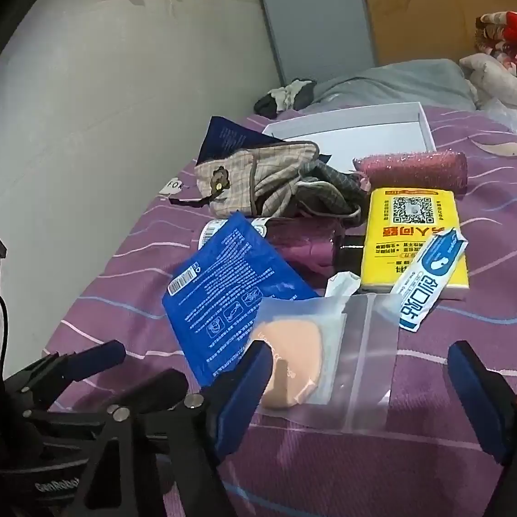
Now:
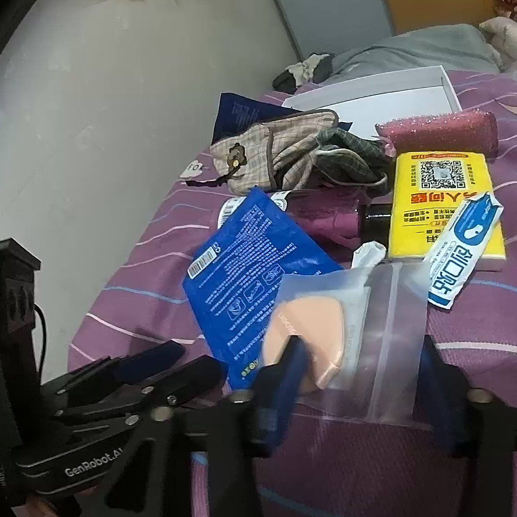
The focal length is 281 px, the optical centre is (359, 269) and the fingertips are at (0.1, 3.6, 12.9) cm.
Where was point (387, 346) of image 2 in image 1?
[361, 366]
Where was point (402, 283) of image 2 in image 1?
[376, 310]
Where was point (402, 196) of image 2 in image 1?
[375, 230]
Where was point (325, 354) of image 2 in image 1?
[303, 372]
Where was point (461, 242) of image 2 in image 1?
[428, 272]
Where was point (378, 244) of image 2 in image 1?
[353, 275]
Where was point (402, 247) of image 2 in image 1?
[373, 276]
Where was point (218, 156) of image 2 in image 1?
[201, 177]
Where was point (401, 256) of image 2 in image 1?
[372, 284]
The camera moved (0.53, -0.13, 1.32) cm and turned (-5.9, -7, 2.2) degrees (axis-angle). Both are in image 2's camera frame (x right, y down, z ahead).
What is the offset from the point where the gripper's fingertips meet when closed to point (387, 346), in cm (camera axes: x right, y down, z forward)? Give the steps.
In image 1: (361, 366)
Lens distortion: too large to triangulate
Depth by eye ~ 11.7 cm
Right of the camera = (x - centre x) * depth / focal length = (387 - 359) * 11.7 / 281 = 1.2 cm
Down from the camera = (y - centre y) * depth / focal length = (346 - 269) * 11.7 / 281 = 3.2 cm
Offset = (right, down, depth) - fingertips = (1.2, 3.2, 11.7) - (0.1, 3.6, 12.9) = (1.1, -0.4, -1.2) cm
Is that point where the fingertips would close? yes
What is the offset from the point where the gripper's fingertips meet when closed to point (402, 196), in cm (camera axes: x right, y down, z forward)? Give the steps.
In image 1: (375, 230)
Lens distortion: small
Corrected for the turn = (375, 230) rotated by (5.9, 7, -2.2) degrees = (408, 198)
Parallax in x = 408 - 402 = 6 px, too small to triangulate
Depth by eye ~ 17.3 cm
Right of the camera = (x - centre x) * depth / focal length = (402 - 359) * 17.3 / 281 = 2.6 cm
Down from the camera = (y - centre y) * depth / focal length = (196 - 269) * 17.3 / 281 = -4.5 cm
Offset = (right, down, depth) - fingertips = (2.6, -4.5, 17.3) - (0.1, 3.6, 12.9) = (2.5, -8.1, 4.4) cm
Is that point where the fingertips would close? no
